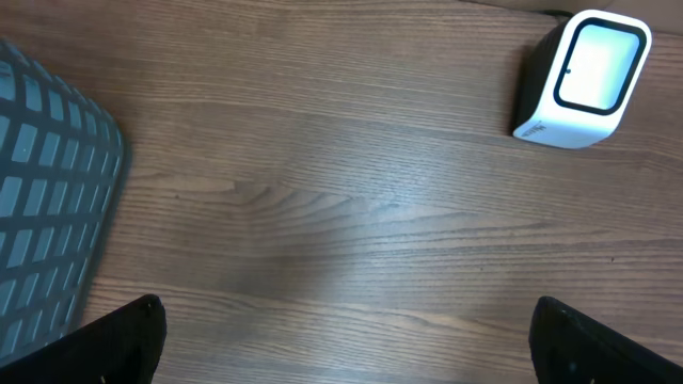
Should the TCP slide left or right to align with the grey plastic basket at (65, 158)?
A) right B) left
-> B)
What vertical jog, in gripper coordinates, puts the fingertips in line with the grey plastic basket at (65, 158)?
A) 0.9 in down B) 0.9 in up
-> A)
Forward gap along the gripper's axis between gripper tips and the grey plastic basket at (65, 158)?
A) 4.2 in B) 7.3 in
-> B)
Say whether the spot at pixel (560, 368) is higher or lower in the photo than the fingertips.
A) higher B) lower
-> B)
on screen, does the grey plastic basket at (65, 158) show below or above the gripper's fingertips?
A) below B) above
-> B)
